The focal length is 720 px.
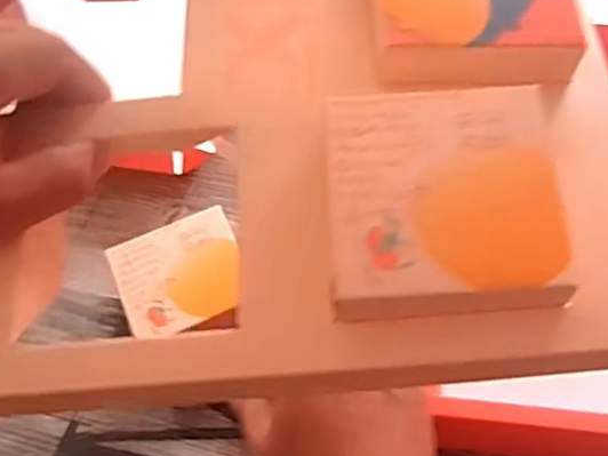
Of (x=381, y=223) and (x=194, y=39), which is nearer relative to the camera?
(x=381, y=223)

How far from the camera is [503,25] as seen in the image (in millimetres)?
297

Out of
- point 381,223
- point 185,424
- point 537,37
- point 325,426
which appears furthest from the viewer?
point 185,424

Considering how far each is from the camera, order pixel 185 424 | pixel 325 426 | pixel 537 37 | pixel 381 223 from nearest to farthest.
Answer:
pixel 381 223, pixel 537 37, pixel 325 426, pixel 185 424

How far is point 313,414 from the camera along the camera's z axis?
36.3cm

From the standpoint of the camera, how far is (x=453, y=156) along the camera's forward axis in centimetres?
26.7

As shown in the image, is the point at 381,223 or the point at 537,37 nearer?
the point at 381,223

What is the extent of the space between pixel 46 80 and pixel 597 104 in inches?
9.02

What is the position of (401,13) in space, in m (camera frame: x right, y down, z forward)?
(0.041, -0.090, 0.299)

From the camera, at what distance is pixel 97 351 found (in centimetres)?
27.6

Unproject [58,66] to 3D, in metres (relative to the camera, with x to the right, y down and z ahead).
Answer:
(-0.097, -0.064, 0.291)

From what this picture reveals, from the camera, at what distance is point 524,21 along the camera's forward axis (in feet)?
0.98

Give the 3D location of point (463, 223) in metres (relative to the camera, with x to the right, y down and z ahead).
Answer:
(0.057, -0.002, 0.254)

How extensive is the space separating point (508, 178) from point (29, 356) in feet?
0.64

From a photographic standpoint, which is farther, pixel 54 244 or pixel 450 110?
pixel 54 244

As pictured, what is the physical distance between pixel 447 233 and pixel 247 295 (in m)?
0.08

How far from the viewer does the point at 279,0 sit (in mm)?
336

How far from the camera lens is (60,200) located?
0.29 meters

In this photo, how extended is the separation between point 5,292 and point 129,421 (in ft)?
0.75

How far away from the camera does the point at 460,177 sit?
0.863 feet

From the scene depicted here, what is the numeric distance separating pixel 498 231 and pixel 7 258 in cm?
19.0

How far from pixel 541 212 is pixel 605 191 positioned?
1.76 inches

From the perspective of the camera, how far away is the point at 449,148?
0.882 ft
